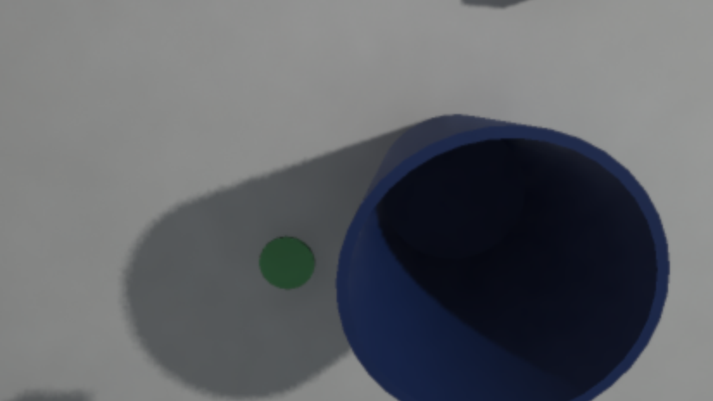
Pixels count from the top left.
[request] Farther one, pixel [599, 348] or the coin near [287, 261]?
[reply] coin near [287, 261]
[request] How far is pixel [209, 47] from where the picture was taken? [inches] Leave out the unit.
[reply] 8.4
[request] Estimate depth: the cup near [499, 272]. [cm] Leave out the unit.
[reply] 21.8
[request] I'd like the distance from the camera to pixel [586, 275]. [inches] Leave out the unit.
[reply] 7.2
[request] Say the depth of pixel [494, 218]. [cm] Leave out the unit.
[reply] 22.8
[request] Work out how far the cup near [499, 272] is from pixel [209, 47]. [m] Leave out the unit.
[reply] 0.129
